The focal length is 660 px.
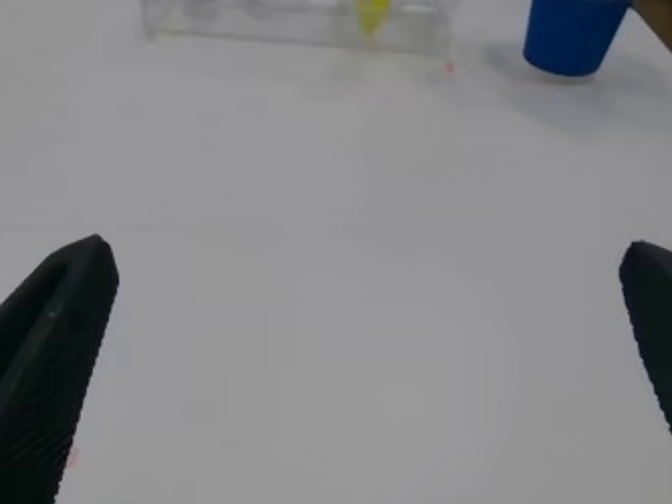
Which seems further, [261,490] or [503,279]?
[503,279]

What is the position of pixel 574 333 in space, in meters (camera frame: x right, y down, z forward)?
(0.110, 0.038, 0.304)

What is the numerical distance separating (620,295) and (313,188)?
0.172m

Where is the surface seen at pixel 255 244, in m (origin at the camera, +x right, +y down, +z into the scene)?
(-0.041, -0.003, 0.335)

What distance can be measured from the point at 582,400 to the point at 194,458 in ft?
0.529

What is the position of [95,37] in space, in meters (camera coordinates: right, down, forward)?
(-0.185, -0.165, 0.508)

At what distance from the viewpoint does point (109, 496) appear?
8.84 inches

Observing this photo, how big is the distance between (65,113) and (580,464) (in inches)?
14.19

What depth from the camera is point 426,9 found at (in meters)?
0.519

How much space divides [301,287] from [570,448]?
0.137m

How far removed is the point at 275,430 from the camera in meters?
0.251

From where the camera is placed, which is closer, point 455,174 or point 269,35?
point 455,174

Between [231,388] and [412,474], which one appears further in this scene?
[231,388]

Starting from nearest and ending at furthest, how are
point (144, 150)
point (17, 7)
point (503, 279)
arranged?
point (503, 279) < point (144, 150) < point (17, 7)

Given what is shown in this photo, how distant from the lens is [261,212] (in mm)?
357

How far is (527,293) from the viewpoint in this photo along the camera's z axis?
0.324 m

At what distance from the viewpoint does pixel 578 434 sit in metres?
0.261

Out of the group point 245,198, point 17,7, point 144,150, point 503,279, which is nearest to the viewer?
point 503,279

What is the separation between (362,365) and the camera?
11.02 inches

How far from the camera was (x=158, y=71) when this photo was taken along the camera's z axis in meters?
0.473

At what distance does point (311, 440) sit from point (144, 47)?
1.193 ft

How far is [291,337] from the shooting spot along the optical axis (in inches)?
11.39

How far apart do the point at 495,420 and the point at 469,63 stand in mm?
334
